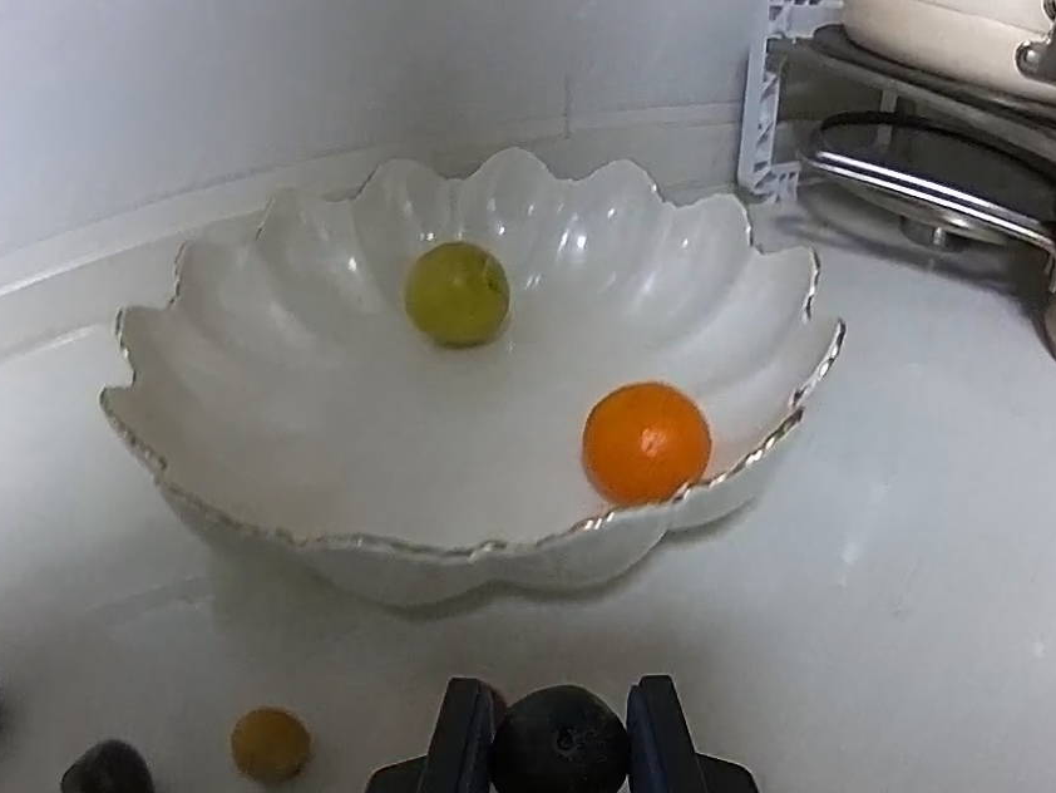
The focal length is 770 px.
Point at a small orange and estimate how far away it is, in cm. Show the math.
Location: (647, 441)
Endpoints: (583, 443), (710, 443)
Size in pixels = 710 - 583 = 127 px
Physical size ≈ 4.4 cm
Depth = focal length × physical size / size in pixels = 770 × 4.4 / 127 = 26.7 cm
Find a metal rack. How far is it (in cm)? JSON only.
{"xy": [800, 16], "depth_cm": 41.9}
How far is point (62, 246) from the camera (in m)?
0.380
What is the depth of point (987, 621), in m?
0.245
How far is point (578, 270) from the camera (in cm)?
37.4
